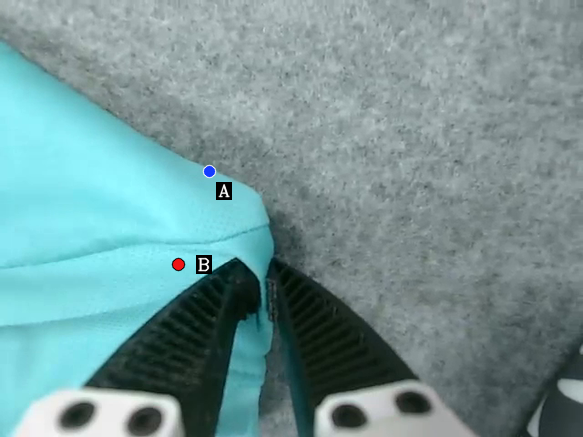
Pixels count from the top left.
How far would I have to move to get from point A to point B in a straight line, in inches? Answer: 1.2in.
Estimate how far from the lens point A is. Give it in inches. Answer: 5.3in.
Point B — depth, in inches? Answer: 4.9in.
